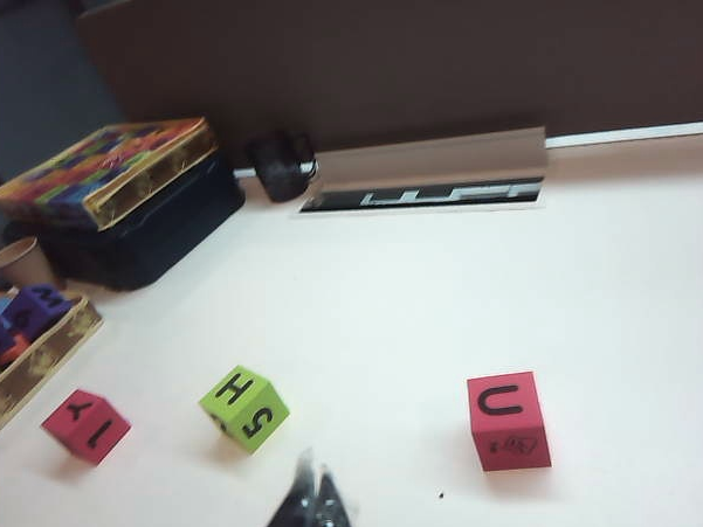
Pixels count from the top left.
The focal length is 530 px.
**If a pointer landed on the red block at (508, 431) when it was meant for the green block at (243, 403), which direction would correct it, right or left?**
Left.

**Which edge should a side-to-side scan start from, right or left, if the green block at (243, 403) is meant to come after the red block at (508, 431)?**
Right.

